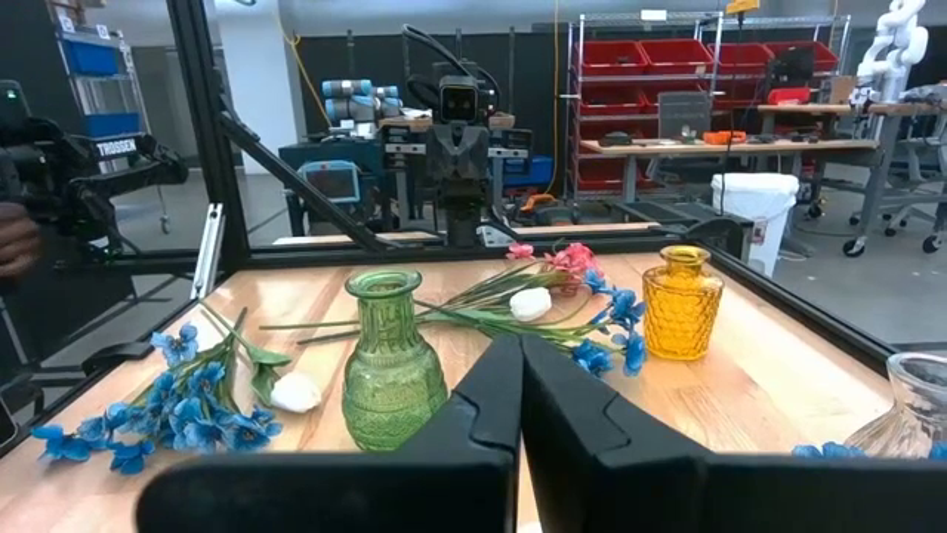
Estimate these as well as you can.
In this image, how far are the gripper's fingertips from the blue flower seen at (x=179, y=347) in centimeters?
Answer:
The blue flower seen at (x=179, y=347) is 32.7 centimeters away.
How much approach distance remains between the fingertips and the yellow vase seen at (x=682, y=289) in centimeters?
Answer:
Looks like 30.3 centimeters.
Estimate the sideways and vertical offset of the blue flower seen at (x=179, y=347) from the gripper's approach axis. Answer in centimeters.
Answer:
To line the gripper up with the blue flower seen at (x=179, y=347) in its own frame, it should move 22.6 centimeters to the left and 11.8 centimeters down.
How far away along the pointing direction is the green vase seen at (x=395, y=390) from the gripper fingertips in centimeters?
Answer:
Still 16.7 centimeters.
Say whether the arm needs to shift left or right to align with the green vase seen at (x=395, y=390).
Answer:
left
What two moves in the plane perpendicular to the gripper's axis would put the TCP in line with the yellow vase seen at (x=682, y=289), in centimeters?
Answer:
In the gripper's own frame, pointing the fingers straight at the yellow vase seen at (x=682, y=289) calls for a shift of 17.7 centimeters to the right and 11.4 centimeters down.
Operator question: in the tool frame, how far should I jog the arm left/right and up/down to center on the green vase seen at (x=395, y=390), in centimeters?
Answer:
The in-plane displacement from the gripper axis to the green vase seen at (x=395, y=390) amounts to 6.3 centimeters to the left and 12.7 centimeters down.
